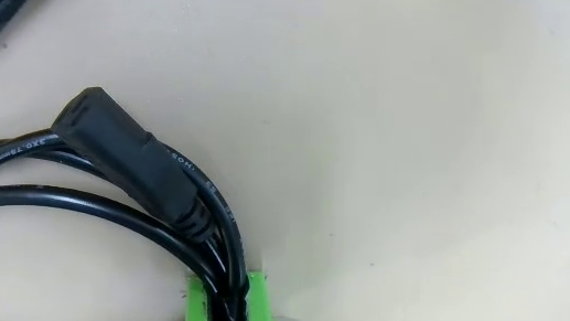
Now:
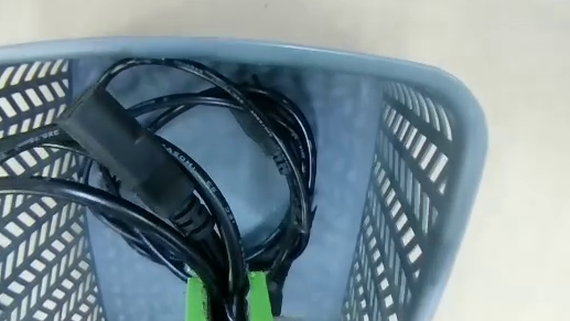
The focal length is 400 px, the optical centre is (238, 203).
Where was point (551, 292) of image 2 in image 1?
out of view
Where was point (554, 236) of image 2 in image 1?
out of view
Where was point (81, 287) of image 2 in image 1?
out of view
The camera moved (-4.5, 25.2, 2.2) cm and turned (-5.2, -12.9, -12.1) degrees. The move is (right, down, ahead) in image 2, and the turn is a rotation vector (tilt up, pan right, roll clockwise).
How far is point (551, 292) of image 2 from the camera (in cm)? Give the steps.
Same point in image 1: out of view, so can't triangulate
Depth ≈ 25.7 cm
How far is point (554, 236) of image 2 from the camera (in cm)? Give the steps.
Same point in image 1: out of view, so can't triangulate
Depth ≈ 23.6 cm
